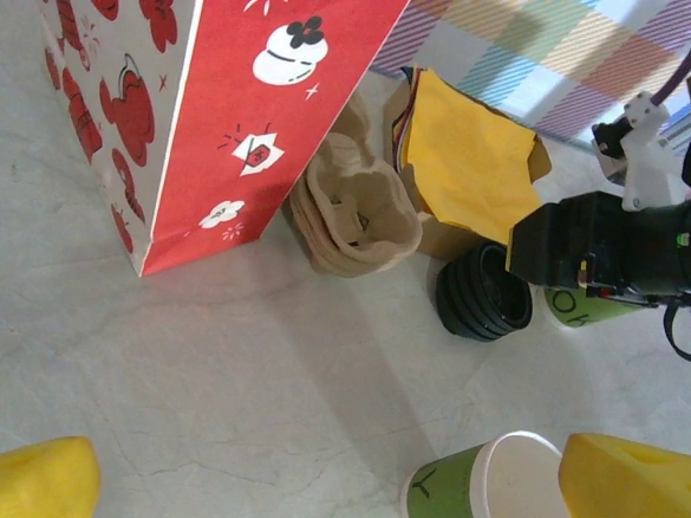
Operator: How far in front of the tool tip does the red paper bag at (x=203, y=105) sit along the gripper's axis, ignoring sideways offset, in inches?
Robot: 6.6 in
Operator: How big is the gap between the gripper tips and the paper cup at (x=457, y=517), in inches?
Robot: 9.8 in
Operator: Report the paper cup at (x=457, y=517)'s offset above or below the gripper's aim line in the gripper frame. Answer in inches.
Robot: 7.5 in down
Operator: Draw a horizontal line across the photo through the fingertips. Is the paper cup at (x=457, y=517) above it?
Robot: no
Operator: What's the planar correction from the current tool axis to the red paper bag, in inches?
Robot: 2.3 in left and 2.1 in up
